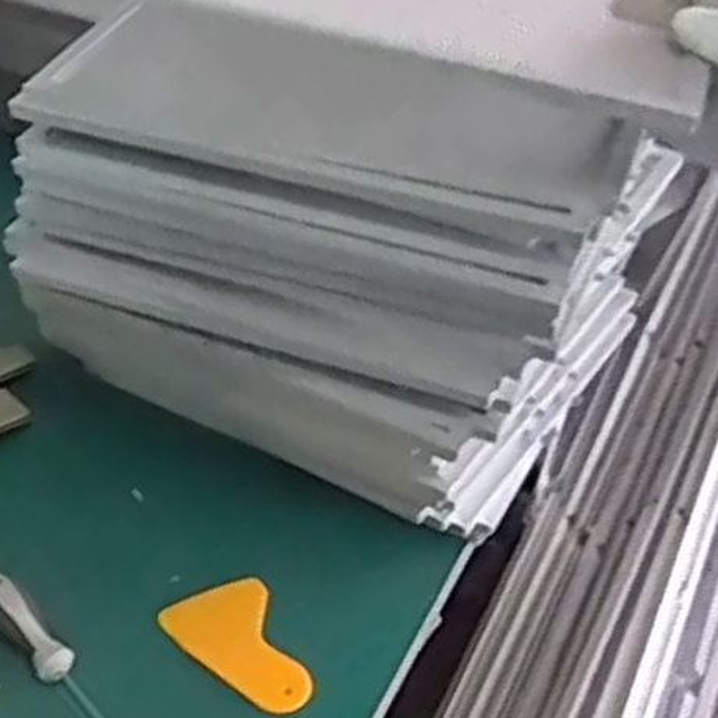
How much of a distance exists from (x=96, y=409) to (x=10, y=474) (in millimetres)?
90

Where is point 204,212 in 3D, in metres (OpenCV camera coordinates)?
(-0.091, -0.085, 0.645)

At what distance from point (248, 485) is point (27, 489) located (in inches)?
6.23

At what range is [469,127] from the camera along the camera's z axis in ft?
1.833

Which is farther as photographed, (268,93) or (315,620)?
(315,620)

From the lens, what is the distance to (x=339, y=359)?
0.668 m

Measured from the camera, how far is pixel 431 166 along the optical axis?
22.74 inches

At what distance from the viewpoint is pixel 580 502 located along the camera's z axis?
1042mm

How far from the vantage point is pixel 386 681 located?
700mm

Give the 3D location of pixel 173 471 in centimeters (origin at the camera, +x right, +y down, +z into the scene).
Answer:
(-13.4, 8.1, 78.4)

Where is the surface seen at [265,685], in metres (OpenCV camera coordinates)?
(-0.056, 0.196, 0.652)

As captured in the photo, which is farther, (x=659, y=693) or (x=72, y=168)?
(x=659, y=693)

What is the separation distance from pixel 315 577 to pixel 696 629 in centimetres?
34.9

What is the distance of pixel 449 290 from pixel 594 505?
480mm

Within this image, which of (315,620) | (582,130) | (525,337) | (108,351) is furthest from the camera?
(108,351)

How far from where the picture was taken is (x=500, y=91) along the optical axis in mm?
542

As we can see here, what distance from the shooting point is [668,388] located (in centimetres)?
113.3

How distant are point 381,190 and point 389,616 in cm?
28.2

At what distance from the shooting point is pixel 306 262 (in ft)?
2.104

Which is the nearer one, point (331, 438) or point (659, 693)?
point (331, 438)

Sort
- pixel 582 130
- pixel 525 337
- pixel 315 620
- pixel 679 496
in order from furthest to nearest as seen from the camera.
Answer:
pixel 679 496 > pixel 315 620 > pixel 525 337 > pixel 582 130

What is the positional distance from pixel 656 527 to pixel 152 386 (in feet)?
1.502

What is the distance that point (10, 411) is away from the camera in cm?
80.1
